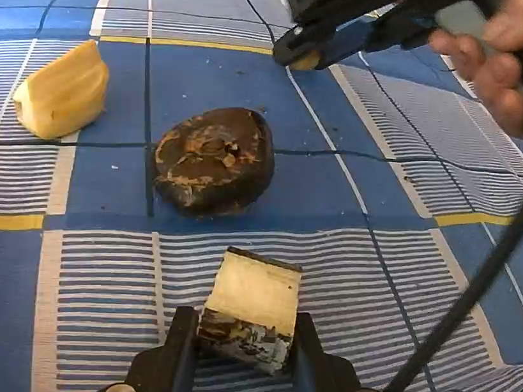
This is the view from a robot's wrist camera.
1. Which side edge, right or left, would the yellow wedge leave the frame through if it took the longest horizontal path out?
Right
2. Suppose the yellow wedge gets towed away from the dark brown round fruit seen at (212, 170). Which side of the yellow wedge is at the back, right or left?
Right
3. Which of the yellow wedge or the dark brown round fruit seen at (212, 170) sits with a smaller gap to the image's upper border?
The yellow wedge
